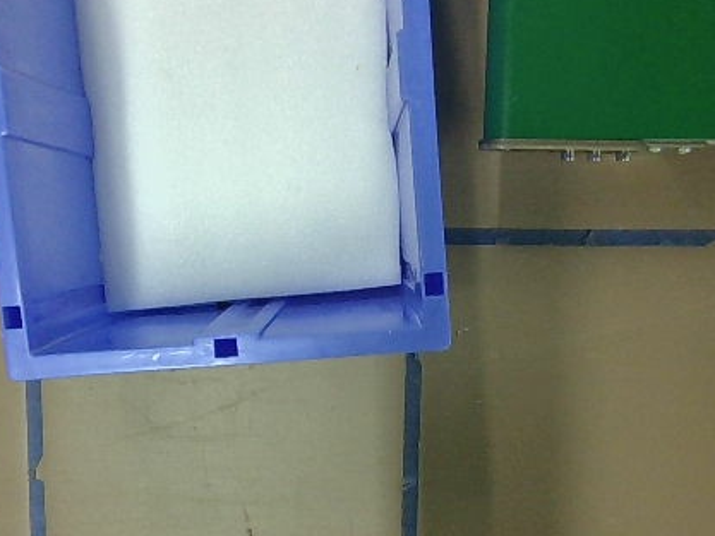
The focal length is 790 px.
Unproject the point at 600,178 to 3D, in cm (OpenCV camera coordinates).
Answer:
(14.6, -5.3, 48.4)

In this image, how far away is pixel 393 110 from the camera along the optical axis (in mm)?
432

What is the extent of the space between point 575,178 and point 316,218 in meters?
0.160

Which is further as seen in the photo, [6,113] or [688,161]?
[688,161]

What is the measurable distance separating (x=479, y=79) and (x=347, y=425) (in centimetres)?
22.7

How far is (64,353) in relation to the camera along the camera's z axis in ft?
1.172

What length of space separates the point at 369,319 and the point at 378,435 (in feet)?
0.439

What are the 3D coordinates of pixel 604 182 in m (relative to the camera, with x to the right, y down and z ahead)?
(0.148, -0.051, 0.484)

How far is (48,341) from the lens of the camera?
14.83 inches

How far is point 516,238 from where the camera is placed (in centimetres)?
48.8

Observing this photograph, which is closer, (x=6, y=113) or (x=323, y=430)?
(x=6, y=113)

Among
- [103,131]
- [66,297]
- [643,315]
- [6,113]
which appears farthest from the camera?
[643,315]

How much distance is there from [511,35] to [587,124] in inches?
2.34

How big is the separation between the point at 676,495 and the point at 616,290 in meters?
0.138

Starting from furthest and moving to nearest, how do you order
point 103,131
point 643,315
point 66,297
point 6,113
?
point 643,315 > point 103,131 > point 66,297 > point 6,113

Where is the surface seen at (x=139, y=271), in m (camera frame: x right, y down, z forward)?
(-0.125, 0.002, 0.454)

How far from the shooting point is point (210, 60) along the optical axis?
44.5 centimetres

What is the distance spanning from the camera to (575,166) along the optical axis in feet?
1.588

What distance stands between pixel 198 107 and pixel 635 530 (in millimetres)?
374

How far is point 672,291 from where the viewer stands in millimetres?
489

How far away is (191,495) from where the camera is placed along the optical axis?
19.82 inches

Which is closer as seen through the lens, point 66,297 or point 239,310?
point 66,297

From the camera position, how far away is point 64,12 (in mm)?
432
